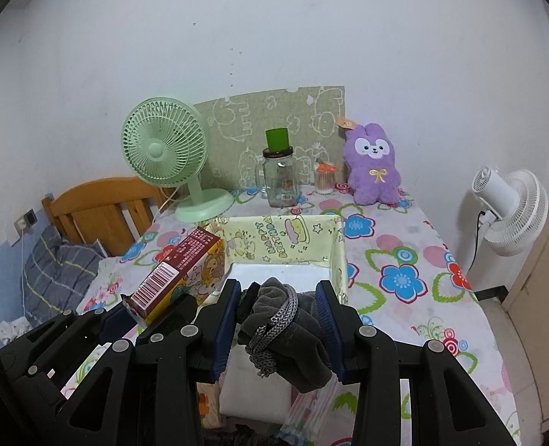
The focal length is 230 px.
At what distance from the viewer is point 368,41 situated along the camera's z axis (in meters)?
0.44

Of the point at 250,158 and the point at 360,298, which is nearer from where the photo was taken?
the point at 360,298

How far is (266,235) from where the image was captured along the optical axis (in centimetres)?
35.3

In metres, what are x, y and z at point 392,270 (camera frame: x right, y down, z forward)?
(0.191, 0.077, 0.341)

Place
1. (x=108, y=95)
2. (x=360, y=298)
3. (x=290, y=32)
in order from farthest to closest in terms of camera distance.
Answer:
(x=108, y=95) > (x=290, y=32) > (x=360, y=298)

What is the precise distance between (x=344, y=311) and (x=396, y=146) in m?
0.65

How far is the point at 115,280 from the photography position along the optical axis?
40.2 cm

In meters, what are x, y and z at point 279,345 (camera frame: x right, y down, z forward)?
(0.002, 0.053, 0.092)

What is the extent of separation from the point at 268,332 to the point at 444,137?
753mm

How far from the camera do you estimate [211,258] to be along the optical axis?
0.14m

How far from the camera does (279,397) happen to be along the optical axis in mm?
188

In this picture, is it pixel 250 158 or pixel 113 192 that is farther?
pixel 113 192

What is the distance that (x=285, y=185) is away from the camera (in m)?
0.54

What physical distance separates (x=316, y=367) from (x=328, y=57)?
650 mm

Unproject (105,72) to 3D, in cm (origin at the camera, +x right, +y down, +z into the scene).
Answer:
(-58.8, -52.4, 52.1)

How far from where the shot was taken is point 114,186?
726 mm

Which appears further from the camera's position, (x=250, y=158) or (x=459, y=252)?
(x=459, y=252)

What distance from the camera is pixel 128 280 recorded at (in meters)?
0.40

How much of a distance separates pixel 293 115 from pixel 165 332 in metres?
0.61

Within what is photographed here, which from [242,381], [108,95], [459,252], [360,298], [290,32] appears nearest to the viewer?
[242,381]

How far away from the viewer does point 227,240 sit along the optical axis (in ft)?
1.22

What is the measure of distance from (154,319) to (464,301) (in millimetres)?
388

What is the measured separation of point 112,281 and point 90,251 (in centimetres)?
61.9
